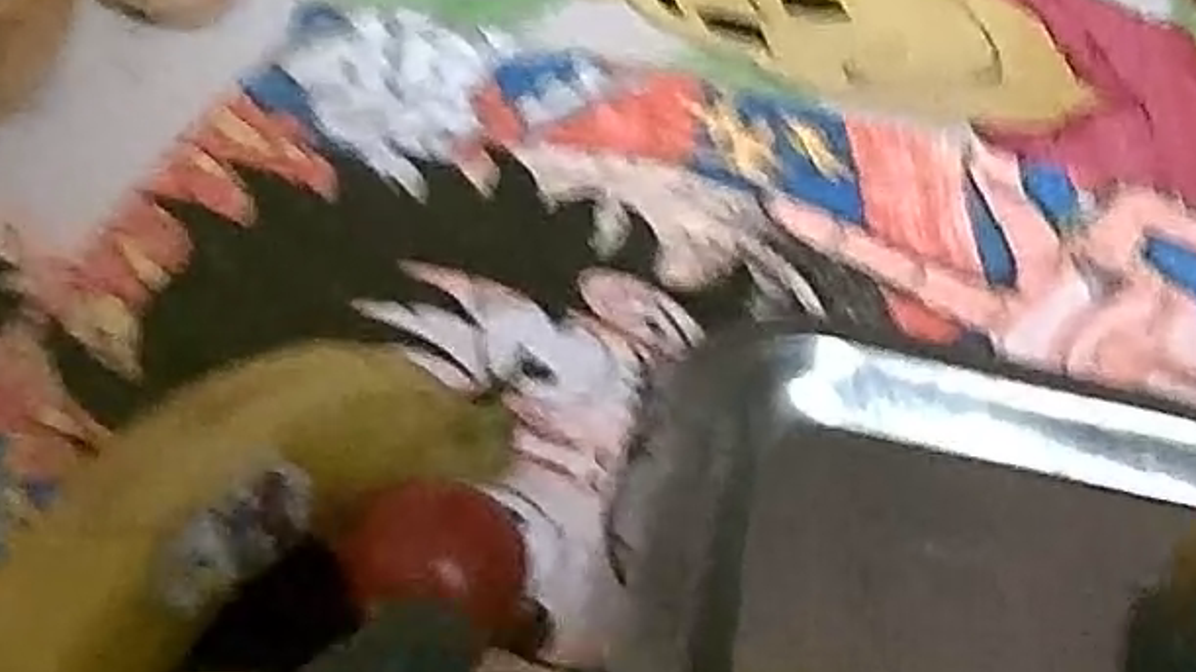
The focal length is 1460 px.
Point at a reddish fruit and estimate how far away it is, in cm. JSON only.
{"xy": [429, 535], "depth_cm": 22.3}
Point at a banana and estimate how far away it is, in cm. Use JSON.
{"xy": [59, 633], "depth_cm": 17.5}
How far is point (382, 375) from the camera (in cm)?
24.2
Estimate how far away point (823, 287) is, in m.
0.351
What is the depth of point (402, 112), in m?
0.367
